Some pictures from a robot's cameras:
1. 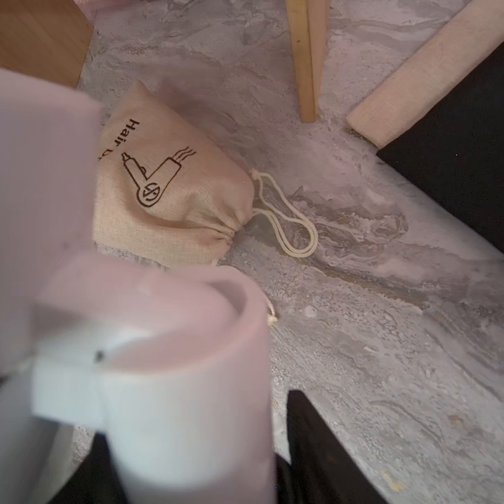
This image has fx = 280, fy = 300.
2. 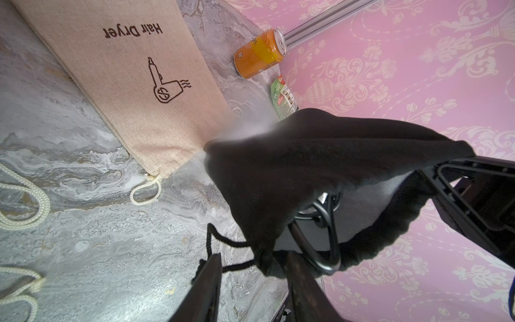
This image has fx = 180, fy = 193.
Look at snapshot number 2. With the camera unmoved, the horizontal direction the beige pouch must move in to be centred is right.
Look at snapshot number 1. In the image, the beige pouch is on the left.
